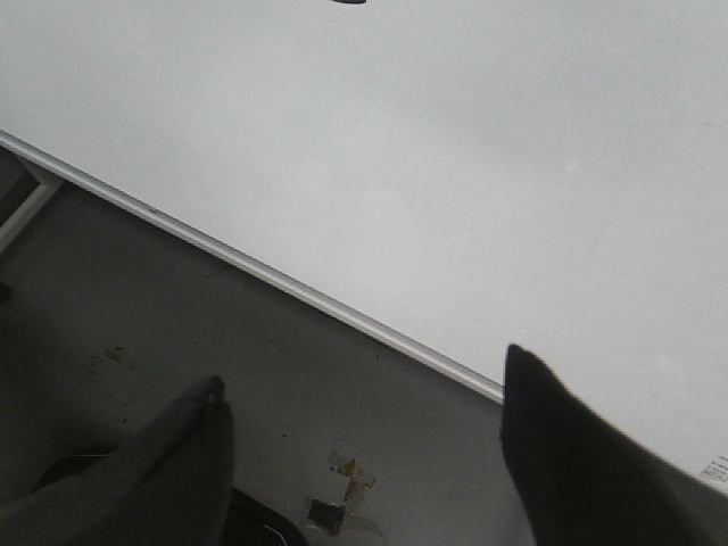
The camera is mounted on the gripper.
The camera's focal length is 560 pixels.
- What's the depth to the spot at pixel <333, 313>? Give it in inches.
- 18.9 in.
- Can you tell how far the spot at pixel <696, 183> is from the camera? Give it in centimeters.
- 31.7 cm.
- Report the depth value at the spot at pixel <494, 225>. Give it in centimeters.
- 38.3 cm.
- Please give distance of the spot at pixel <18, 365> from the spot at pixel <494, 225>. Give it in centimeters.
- 97.2 cm.
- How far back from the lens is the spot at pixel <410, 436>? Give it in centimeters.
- 100.4 cm.
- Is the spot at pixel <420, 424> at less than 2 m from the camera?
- Yes.
